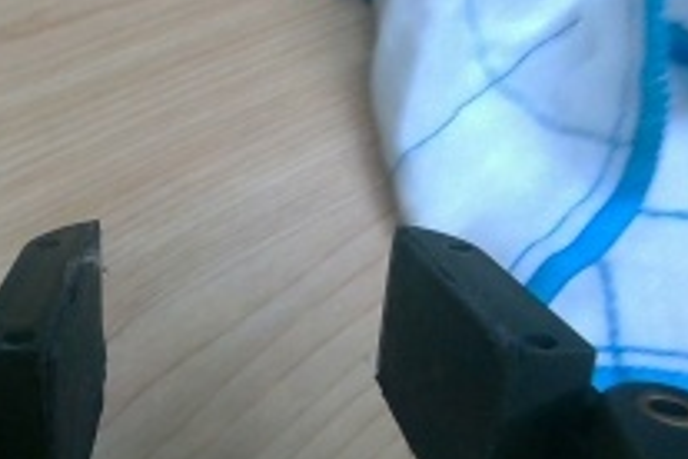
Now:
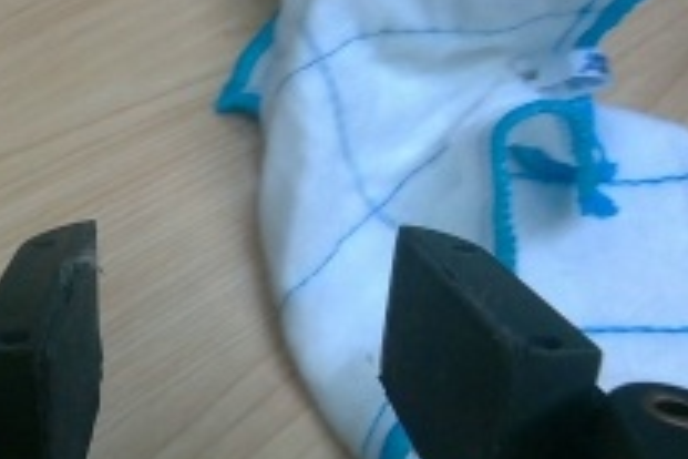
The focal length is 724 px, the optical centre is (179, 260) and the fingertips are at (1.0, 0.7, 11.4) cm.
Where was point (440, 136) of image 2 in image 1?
[571, 8]
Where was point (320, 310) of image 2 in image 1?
[439, 173]
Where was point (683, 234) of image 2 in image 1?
out of view
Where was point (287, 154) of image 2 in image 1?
[410, 7]
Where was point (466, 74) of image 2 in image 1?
out of view
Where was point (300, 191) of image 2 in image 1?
[423, 47]
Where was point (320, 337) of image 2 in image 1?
[438, 200]
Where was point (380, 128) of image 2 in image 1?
out of view
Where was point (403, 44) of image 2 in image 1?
out of view
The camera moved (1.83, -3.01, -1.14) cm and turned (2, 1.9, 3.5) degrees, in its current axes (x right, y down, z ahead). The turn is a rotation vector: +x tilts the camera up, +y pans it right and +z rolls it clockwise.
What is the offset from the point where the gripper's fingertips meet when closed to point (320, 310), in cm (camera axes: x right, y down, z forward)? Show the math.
Match in image 1: (439, 173)
Lens distortion: small
Without the rotation = (439, 173) rotated by (-2, -1.9, -3.5) degrees = (406, 185)
Shift in y = 185 - 310 = -125 px
Pixels from centre = 185 - 260 = -75 px
Depth = (focal length * move down - pixels from centre * move ahead) / shift = (724 * (-3.01) - (-75) * (-1.14)) / (-125) = (-2179.24 - 85.5) / (-125) = -2264.74 / (-125) = 18.1 cm
Right of the camera = (x - centre x) * depth / focal length = (320 - 179) * 18.1 / 724 = 3.5 cm
Down from the camera = (y - centre y) * depth / focal length = (310 - 260) * 18.1 / 724 = 1.3 cm
Offset = (right, down, depth) - fingertips = (3.5, 1.3, 18.1) - (1.0, 0.7, 11.4) = (2.5, 0.6, 6.7) cm
Would closing now pinch that exact spot? no
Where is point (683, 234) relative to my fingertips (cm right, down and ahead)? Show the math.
Match in image 1: out of view, so can't triangulate
Depth ~ 20.2 cm
Right of the camera = (x - centre x) * depth / focal length = (683 - 179) * 20.2 / 724 = 14.1 cm
Down from the camera = (y - centre y) * depth / focal length = (234 - 260) * 20.2 / 724 = -0.7 cm
Offset = (right, down, depth) - fingertips = (14.1, -0.7, 20.2) - (1.0, 0.7, 11.4) = (13.1, -1.4, 8.8) cm
Would closing now pinch that exact spot? no
